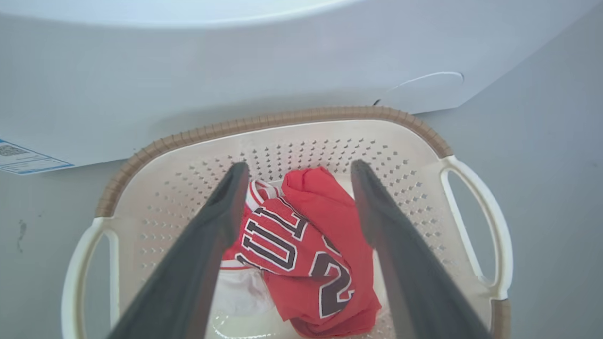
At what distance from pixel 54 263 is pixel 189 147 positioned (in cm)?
27.2

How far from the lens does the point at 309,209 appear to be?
293 millimetres

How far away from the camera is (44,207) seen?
1.142ft

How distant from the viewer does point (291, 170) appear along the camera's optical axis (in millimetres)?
327

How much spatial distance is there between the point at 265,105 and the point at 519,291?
16.51 inches

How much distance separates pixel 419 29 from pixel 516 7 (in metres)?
0.073

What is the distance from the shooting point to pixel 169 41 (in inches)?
6.55

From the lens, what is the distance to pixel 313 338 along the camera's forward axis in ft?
0.965

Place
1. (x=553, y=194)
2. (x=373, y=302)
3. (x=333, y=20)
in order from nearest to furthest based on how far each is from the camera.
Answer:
(x=333, y=20)
(x=373, y=302)
(x=553, y=194)

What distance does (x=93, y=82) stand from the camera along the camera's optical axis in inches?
7.59

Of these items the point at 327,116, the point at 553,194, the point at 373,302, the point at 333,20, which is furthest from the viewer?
the point at 553,194

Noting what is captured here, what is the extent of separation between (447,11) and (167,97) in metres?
0.234

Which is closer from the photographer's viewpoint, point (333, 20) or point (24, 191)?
point (333, 20)

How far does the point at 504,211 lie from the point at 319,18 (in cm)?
39.9

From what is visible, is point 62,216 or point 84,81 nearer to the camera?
point 84,81

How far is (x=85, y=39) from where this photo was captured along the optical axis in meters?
0.153

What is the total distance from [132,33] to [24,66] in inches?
3.29

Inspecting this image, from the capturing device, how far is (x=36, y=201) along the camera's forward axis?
1.148ft

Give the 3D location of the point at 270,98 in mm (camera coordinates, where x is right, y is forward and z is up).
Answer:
(-31, 254, 70)

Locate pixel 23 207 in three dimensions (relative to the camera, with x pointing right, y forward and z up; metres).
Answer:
(-0.382, 0.348, -0.053)

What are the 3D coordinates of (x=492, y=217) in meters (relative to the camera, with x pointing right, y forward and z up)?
(0.143, 0.193, -0.037)

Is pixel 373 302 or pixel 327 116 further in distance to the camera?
pixel 373 302

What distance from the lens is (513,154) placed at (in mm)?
411
